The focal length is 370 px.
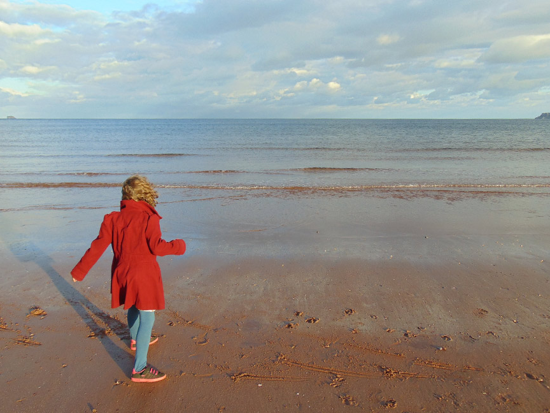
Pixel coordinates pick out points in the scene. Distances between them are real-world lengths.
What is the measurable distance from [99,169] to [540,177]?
20.6 m

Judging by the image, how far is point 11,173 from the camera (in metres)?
17.5

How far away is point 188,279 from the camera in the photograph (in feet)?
17.9

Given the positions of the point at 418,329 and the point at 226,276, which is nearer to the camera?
the point at 418,329

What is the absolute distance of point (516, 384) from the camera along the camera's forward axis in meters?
3.22

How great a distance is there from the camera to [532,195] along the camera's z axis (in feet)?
37.9

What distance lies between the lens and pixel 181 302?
477 centimetres

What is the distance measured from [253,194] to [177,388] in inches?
367

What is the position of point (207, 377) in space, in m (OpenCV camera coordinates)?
(-0.61, 1.54, 3.33)

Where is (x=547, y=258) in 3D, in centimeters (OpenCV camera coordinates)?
(450, 86, 607)

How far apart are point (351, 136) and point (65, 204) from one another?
41888 mm

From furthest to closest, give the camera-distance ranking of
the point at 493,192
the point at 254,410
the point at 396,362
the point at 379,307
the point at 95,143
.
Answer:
the point at 95,143 → the point at 493,192 → the point at 379,307 → the point at 396,362 → the point at 254,410

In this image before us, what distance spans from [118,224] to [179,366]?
1.46 m

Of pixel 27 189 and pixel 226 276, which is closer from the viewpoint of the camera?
pixel 226 276

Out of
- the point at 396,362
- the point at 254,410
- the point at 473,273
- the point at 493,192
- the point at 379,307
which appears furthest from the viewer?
the point at 493,192

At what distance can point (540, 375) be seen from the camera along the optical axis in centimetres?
332

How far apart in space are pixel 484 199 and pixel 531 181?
4.94 meters

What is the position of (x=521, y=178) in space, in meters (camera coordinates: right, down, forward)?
(10.22, -1.17, 15.24)

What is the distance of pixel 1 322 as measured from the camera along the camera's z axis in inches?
166

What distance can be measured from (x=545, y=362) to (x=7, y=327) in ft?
18.3

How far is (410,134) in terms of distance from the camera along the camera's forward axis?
175ft

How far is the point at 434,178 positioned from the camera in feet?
51.4

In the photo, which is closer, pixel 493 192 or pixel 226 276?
pixel 226 276
